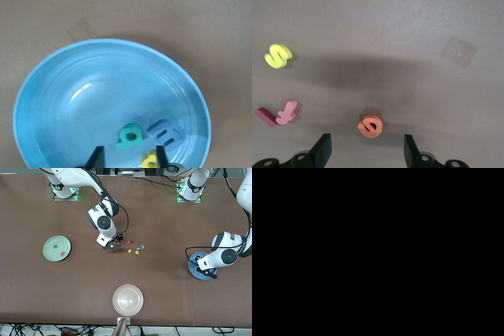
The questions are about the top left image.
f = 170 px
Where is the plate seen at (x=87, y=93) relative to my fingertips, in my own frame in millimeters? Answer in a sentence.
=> The displacement from the fingertips to the plate seen at (x=87, y=93) in the end-effector frame is 45 mm left, 58 mm up and 16 mm forward.
